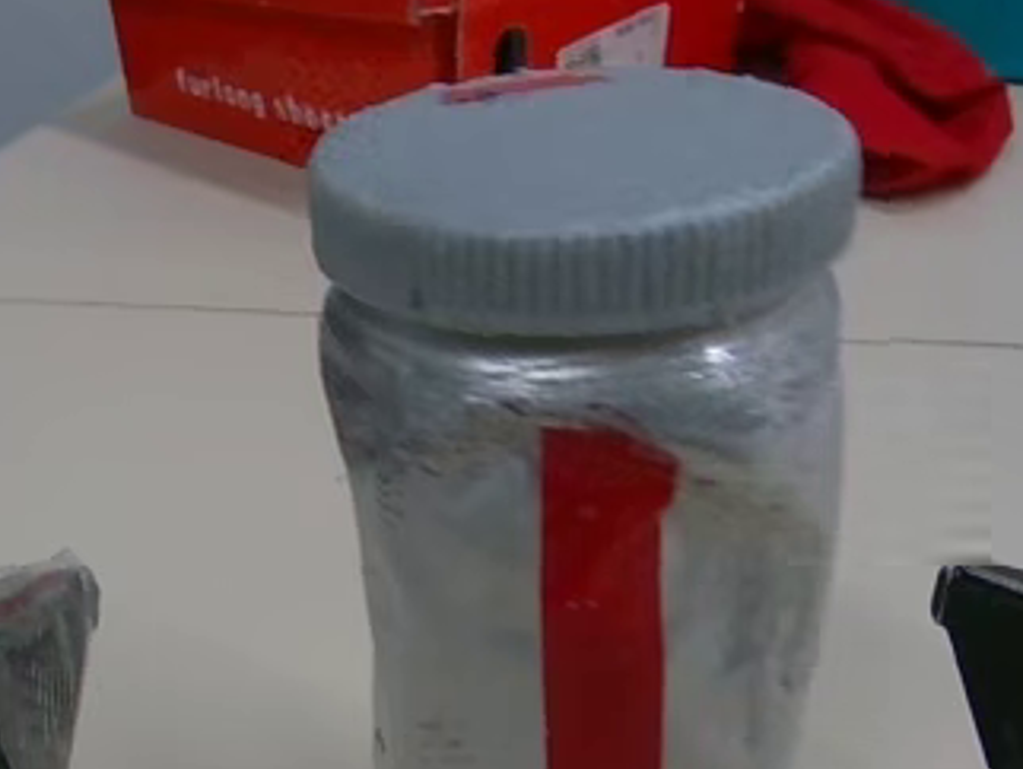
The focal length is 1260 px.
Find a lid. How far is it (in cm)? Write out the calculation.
Pixel: (582, 192)
Edges: (313, 223), (858, 185)
Size in pixels = sqrt((858 - 313)**2 + (223 - 185)**2) = 546 px
Actual size ~ 4.6 cm
Depth = focal length * actual size / size in pixels = 1260 * 4.6 / 546 = 10.6 cm
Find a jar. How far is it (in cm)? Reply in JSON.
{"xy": [589, 579], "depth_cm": 11.2}
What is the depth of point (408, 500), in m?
0.115
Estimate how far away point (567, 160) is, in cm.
11.1
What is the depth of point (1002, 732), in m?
0.090
